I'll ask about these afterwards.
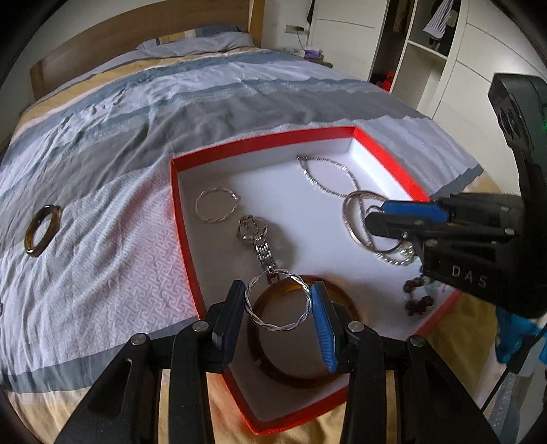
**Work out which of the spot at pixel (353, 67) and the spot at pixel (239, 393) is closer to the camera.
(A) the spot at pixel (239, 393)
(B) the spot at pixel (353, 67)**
(A) the spot at pixel (239, 393)

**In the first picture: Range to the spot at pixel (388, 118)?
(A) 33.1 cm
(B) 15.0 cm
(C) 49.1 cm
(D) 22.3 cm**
(A) 33.1 cm

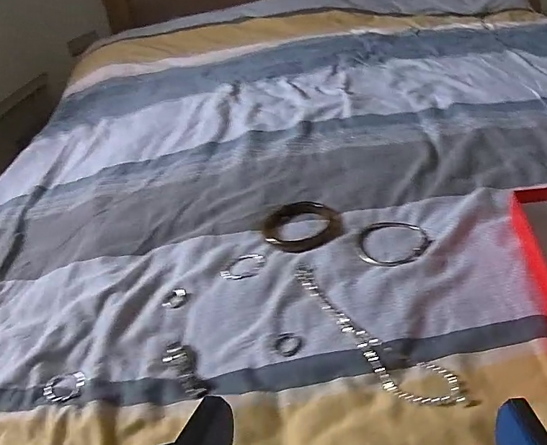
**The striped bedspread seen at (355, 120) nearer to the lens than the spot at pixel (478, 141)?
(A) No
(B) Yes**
(A) No

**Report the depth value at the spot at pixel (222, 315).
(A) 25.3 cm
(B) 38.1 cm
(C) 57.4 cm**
(B) 38.1 cm

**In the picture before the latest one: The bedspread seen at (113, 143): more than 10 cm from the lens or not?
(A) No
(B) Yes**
(B) Yes

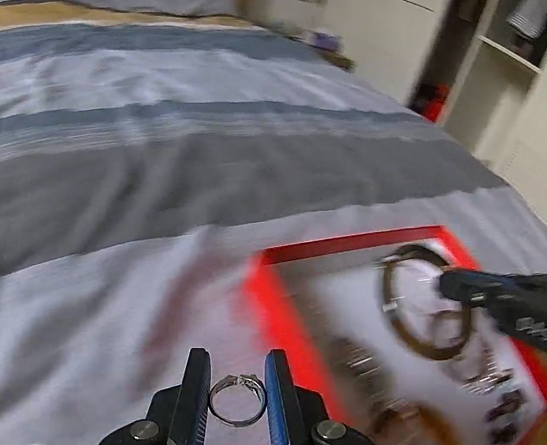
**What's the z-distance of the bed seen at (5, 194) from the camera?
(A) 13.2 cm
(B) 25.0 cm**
(B) 25.0 cm

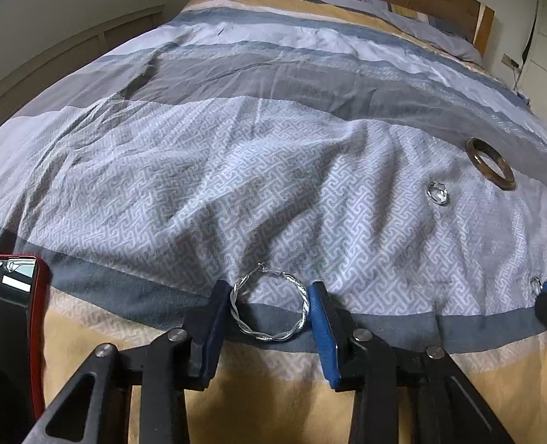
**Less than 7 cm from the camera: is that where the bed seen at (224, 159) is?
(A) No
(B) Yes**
(A) No

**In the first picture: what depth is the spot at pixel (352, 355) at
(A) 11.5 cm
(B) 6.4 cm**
(B) 6.4 cm

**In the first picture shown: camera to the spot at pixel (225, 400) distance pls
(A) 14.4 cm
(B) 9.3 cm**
(B) 9.3 cm

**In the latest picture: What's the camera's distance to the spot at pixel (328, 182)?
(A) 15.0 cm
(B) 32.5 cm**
(A) 15.0 cm

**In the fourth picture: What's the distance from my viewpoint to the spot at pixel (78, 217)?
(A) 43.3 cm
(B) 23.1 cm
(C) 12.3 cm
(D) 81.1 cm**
(C) 12.3 cm

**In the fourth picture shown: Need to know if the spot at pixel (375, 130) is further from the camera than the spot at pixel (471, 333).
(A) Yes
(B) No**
(A) Yes

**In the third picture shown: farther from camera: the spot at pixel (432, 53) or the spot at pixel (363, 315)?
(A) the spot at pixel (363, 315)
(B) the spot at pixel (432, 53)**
(B) the spot at pixel (432, 53)

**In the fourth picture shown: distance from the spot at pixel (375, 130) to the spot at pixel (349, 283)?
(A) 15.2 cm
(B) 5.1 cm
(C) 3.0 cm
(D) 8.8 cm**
(A) 15.2 cm

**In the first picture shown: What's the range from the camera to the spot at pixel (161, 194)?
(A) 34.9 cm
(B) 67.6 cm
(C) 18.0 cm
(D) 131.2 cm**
(C) 18.0 cm

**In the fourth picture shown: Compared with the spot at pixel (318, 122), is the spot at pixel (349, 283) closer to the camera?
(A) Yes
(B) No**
(A) Yes

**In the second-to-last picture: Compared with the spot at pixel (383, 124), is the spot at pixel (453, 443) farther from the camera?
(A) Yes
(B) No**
(B) No

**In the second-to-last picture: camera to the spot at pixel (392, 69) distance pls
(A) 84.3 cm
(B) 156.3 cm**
(B) 156.3 cm

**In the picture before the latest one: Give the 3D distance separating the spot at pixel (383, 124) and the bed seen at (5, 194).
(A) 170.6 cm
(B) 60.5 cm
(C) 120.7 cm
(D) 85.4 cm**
(B) 60.5 cm

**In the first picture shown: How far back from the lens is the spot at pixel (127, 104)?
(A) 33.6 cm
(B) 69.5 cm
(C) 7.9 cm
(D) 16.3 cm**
(A) 33.6 cm

